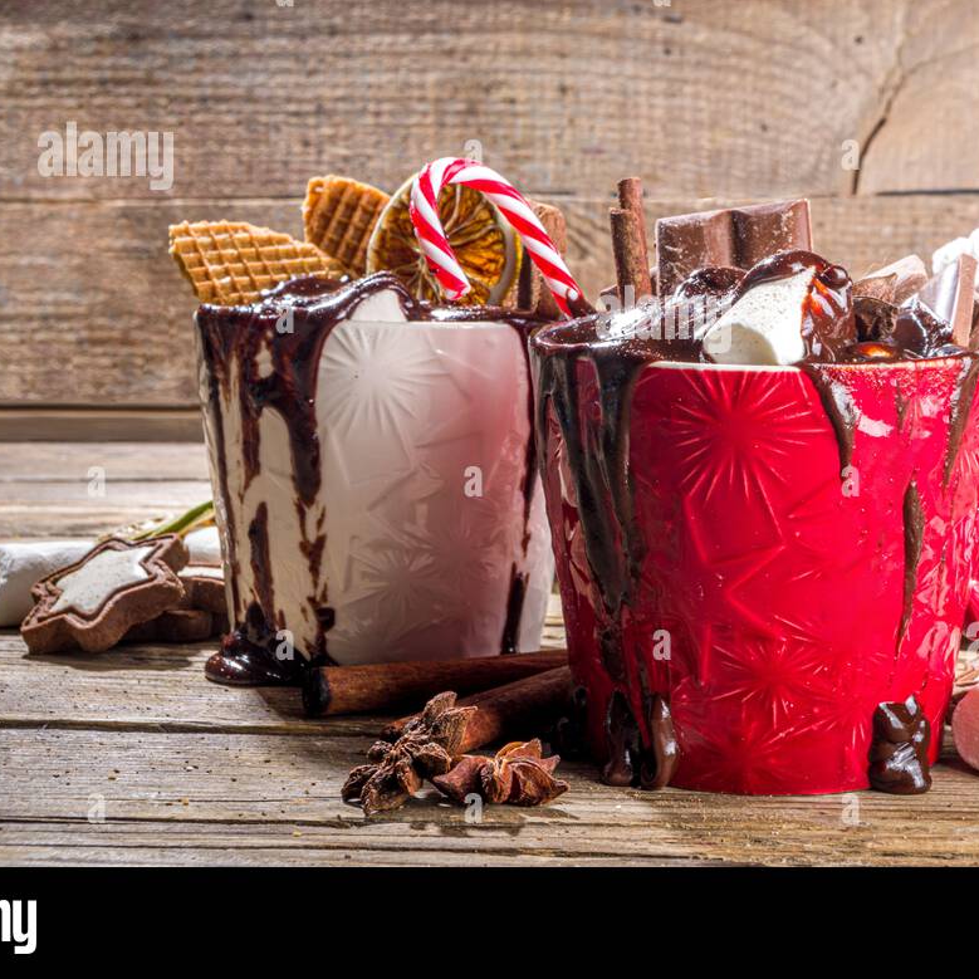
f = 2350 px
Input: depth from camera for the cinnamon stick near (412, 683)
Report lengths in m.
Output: 0.522 m
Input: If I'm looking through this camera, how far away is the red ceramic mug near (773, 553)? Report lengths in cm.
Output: 46.0 cm
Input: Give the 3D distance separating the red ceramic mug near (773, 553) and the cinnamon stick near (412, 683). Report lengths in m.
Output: 0.104 m
